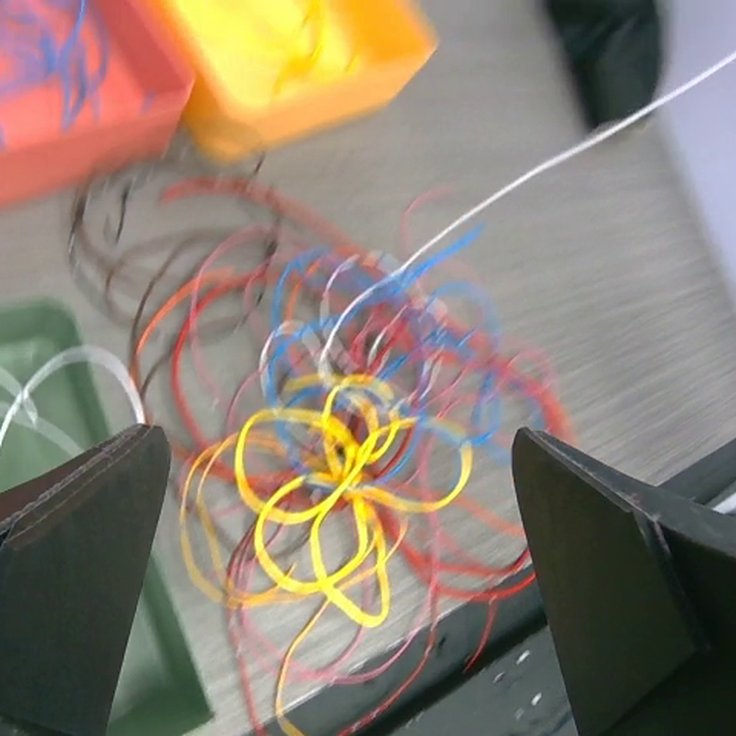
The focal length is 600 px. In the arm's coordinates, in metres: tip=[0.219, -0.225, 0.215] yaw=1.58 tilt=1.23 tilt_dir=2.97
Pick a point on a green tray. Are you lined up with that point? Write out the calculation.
Green tray: pixel (158, 701)
Going straight down, the gripper lands at: (167, 509)
Error right in the picture ≈ 0.002 m
Error up in the picture ≈ -0.092 m
Picture right, in the arm's axes = (cos(yaw), sin(yaw)) = (cos(1.58), sin(1.58)) = (-0.009, 1.000)
Picture up, in the arm's axes = (-sin(yaw), cos(yaw)) = (-1.000, -0.009)
Move = error right × picture right + error up × picture up = 0.002 × (-0.009, 1.000) + (-0.092) × (-1.000, -0.009) = (0.092, 0.003) m
New position = tip + move = (0.219, -0.225) + (0.092, 0.003) = (0.311, -0.222) m
Distance to move = √(0.092² + 0.003²) = 0.092 m
Lined up (within 0.02 m)? 0.092 ≥ 0.02, so no
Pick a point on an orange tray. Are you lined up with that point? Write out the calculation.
Orange tray: pixel (144, 91)
Going straight down, the gripper lands at: (167, 509)
Error right in the picture ≈ -0.041 m
Error up in the picture ≈ 0.246 m
Picture right, in the arm's axes = (cos(yaw), sin(yaw)) = (cos(1.58), sin(1.58)) = (-0.009, 1.000)
Picture up, in the arm's axes = (-sin(yaw), cos(yaw)) = (-1.000, -0.009)
Move = error right × picture right + error up × picture up = -0.041 × (-0.009, 1.000) + 0.246 × (-1.000, -0.009) = (-0.246, -0.043) m
New position = tip + move = (0.219, -0.225) + (-0.246, -0.043) = (-0.027, -0.268) m
Distance to move = √((-0.246)² + (-0.043)²) = 0.250 m
Lined up (within 0.02 m)? 0.250 ≥ 0.02, so no
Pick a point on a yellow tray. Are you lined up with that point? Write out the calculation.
Yellow tray: pixel (284, 68)
Going straight down, the gripper lands at: (167, 509)
Error right in the picture ≈ 0.052 m
Error up in the picture ≈ 0.316 m
Picture right, in the arm's axes = (cos(yaw), sin(yaw)) = (cos(1.58), sin(1.58)) = (-0.009, 1.000)
Picture up, in the arm's axes = (-sin(yaw), cos(yaw)) = (-1.000, -0.009)
Move = error right × picture right + error up × picture up = 0.052 × (-0.009, 1.000) + 0.316 × (-1.000, -0.009) = (-0.316, 0.049) m
New position = tip + move = (0.219, -0.225) + (-0.316, 0.049) = (-0.097, -0.176) m
Distance to move = √((-0.316)² + 0.049²) = 0.320 m
Lined up (within 0.02 m)? 0.320 ≥ 0.02, so no
